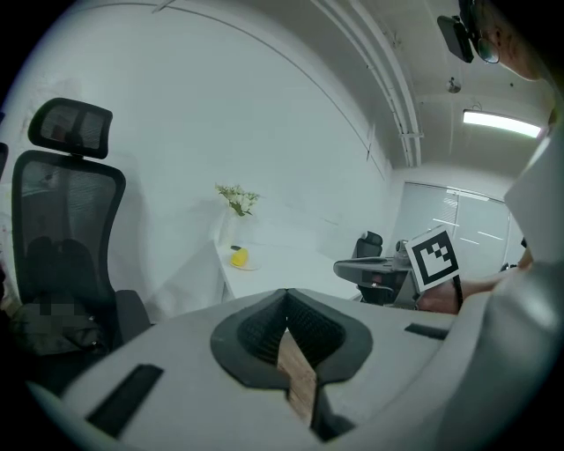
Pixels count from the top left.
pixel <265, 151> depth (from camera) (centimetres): 79.1
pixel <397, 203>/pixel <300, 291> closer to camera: pixel <300, 291>
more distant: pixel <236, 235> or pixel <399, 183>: pixel <399, 183>
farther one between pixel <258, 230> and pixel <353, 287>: pixel <258, 230>
